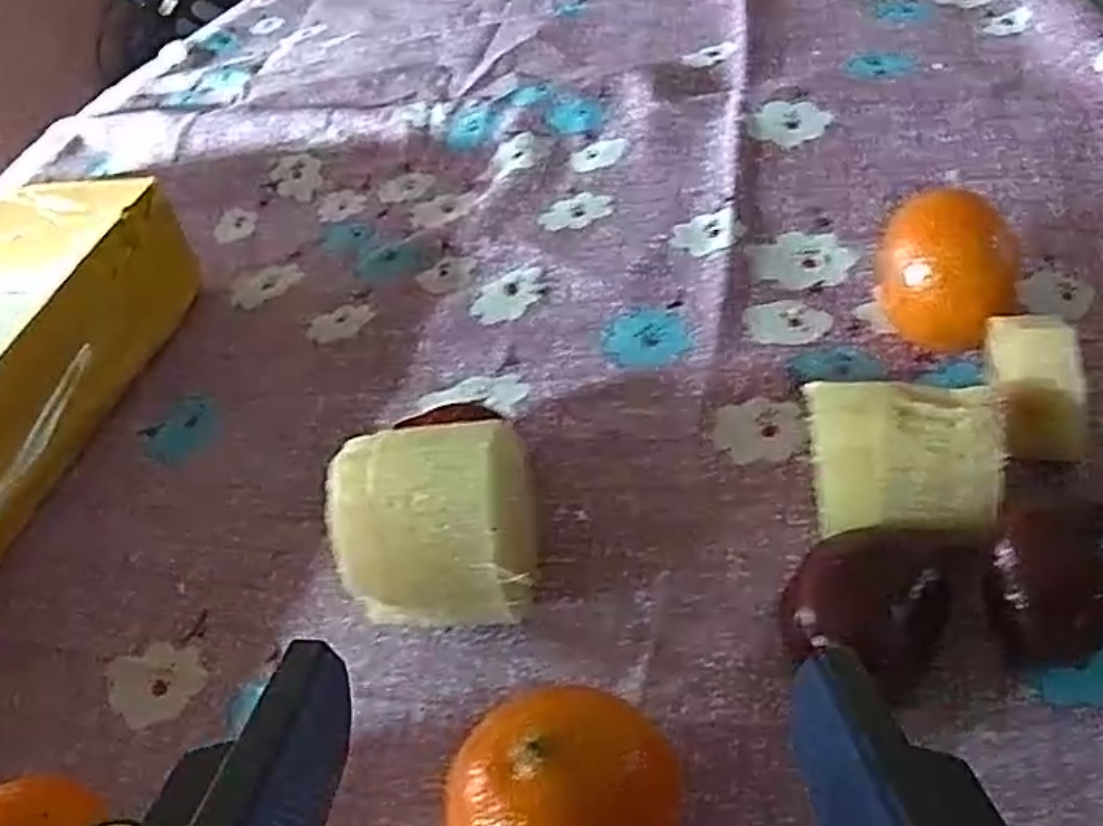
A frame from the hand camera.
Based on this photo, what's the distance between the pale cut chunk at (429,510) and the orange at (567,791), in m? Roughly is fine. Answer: ~0.06 meters.
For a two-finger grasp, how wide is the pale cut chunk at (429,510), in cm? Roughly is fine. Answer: ~4 centimeters.
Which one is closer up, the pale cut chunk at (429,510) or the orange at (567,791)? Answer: The orange.
